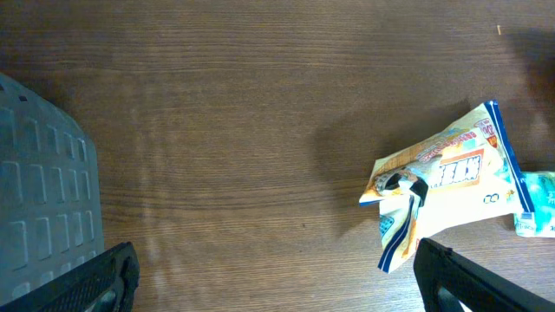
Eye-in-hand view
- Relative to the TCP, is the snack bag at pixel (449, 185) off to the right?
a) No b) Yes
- b
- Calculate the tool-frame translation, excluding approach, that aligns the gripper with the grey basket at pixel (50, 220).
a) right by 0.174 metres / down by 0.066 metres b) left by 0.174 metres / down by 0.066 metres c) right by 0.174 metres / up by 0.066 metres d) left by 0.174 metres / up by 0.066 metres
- b
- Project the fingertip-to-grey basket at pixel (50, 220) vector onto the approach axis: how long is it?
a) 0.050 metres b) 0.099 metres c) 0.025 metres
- b
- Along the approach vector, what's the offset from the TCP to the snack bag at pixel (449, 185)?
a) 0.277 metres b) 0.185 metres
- b
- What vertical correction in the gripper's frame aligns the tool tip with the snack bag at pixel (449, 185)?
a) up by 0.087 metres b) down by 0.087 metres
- b
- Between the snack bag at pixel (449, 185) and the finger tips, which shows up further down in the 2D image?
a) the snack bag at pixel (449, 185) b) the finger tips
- b
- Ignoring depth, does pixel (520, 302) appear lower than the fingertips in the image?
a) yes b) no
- a
